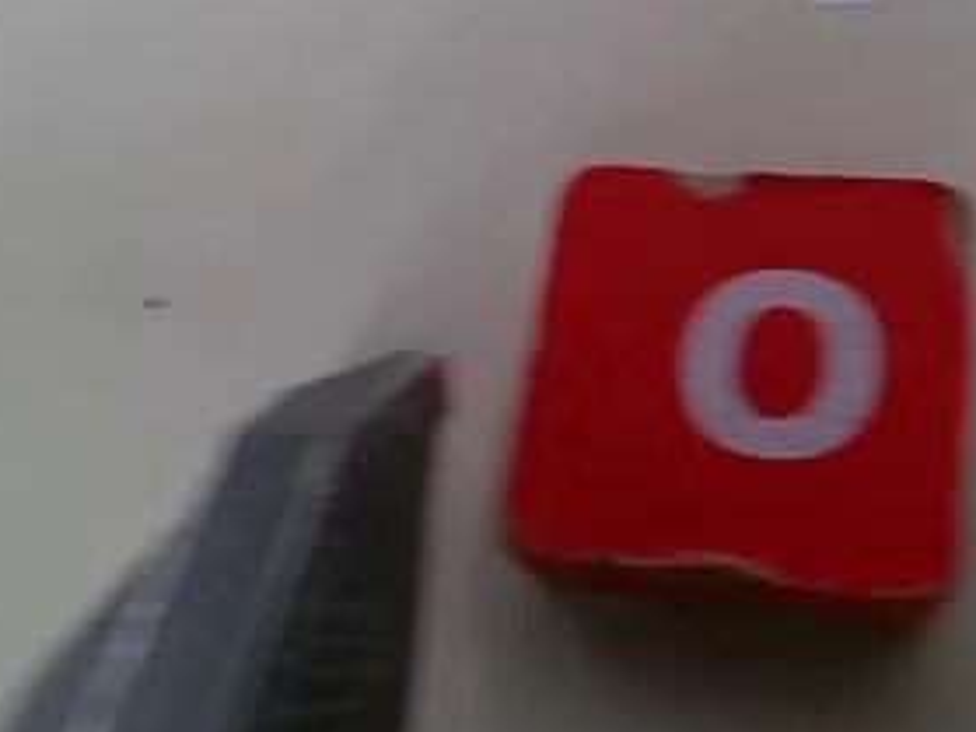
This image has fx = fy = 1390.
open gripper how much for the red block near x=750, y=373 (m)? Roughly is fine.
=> Approximately 0.03 meters.
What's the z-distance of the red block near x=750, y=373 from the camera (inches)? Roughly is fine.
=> Approximately 4 inches.
